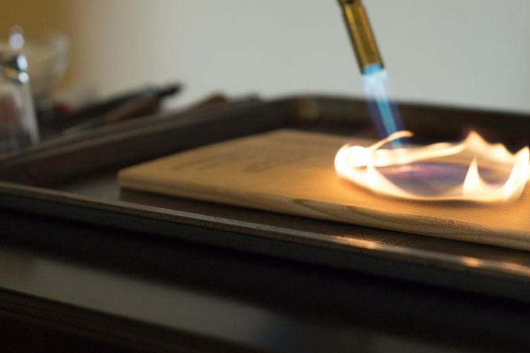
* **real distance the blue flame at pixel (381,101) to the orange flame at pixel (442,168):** 6.7 cm.
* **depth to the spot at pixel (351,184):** 79.9 cm.
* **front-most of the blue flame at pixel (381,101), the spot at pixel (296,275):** The spot at pixel (296,275).
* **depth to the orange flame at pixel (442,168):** 82.6 cm.
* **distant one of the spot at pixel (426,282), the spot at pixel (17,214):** The spot at pixel (17,214).
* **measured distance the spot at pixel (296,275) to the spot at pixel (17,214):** 20.4 cm.
